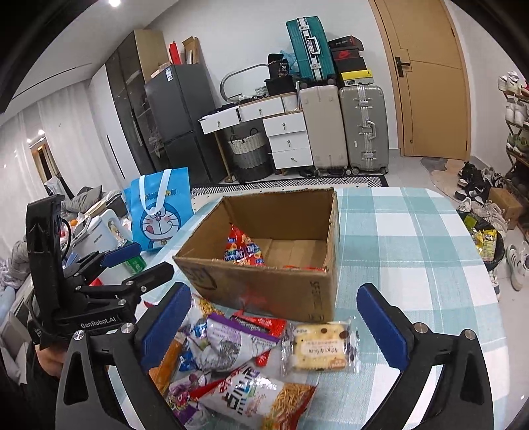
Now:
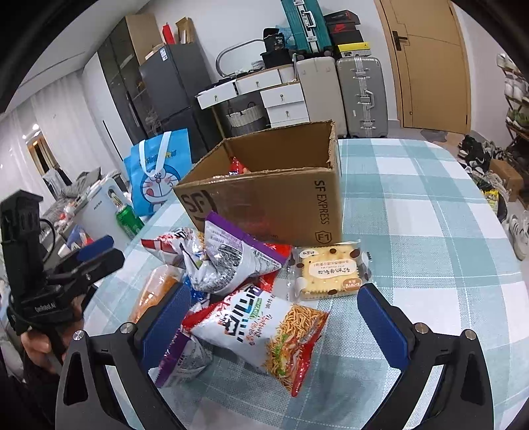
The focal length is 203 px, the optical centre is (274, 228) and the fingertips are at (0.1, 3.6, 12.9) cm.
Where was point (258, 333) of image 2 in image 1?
[254, 410]
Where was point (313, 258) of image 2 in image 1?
[305, 336]
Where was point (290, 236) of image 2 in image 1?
[286, 313]
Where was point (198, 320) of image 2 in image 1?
[204, 392]
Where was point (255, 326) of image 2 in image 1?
[252, 404]
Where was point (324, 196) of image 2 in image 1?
[318, 292]
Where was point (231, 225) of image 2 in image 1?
[230, 320]
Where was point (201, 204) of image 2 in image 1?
[201, 277]
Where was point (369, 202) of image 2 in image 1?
[364, 271]
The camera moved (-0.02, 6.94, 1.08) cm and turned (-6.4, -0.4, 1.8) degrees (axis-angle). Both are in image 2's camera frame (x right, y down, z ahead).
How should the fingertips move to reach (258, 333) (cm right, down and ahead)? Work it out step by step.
Match in image 1: (254, 410)
Lens distortion: too large to triangulate
Depth ≈ 12.9 cm
Right of the camera ≈ -1.1 cm
Down from the camera ≈ 7.3 cm
Offset = (right, down, depth) - fingertips = (-1.1, 7.3, 12.9) - (0.1, 3.6, 12.9) = (-1.2, 3.7, 0.0) cm
If I closed now, would that point be between the fingertips? no
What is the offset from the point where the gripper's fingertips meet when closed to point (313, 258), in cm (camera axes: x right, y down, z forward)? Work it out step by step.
Match in image 1: (305, 336)
Lens distortion: too large to triangulate
Depth ≈ 21.5 cm
Right of the camera = (x - centre x) × depth / focal length = (313 - 274) × 21.5 / 203 = 4.1 cm
Down from the camera = (y - centre y) × depth / focal length = (258 - 228) × 21.5 / 203 = 3.2 cm
Offset = (right, down, depth) - fingertips = (4.1, 3.2, 21.5) - (0.1, 3.6, 12.9) = (4.0, -0.4, 8.6) cm
If I closed now, would that point be between the fingertips? no
